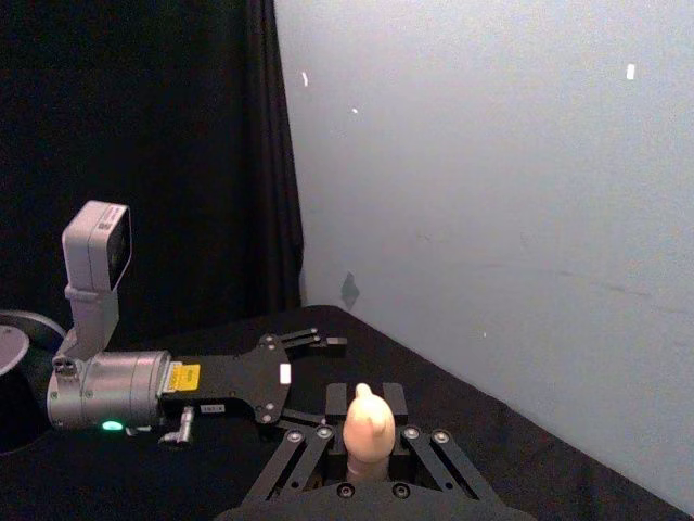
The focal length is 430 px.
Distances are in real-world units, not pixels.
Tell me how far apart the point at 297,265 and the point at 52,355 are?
2.281 ft

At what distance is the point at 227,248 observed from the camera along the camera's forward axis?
0.94m

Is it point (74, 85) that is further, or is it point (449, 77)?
point (74, 85)

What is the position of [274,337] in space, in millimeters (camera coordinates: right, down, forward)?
(-61, 66, 373)

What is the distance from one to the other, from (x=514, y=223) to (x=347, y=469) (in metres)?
0.40

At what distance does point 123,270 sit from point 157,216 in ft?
2.12

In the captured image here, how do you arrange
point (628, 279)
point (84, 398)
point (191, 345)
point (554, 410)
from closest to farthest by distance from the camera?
point (84, 398) < point (628, 279) < point (554, 410) < point (191, 345)

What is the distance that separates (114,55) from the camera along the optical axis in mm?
780

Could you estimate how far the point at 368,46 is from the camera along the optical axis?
2.112 feet

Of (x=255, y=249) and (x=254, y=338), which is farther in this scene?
(x=255, y=249)

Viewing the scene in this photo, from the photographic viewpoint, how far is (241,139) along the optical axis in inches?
36.10

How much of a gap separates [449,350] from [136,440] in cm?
40.6

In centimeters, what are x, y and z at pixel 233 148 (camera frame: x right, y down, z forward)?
(-23.7, -24.1, 91.2)

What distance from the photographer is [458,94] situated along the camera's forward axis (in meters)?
0.51

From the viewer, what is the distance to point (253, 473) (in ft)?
1.38

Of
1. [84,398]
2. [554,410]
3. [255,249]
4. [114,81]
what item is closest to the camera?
[84,398]

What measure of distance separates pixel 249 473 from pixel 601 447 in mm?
347

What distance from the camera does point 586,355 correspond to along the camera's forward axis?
1.366 ft

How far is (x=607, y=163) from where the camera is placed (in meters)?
0.37

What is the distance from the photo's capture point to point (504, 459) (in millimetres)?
418

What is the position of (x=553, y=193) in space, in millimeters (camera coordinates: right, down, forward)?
(206, -66, 418)

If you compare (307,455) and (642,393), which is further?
(642,393)

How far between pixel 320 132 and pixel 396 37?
0.892ft
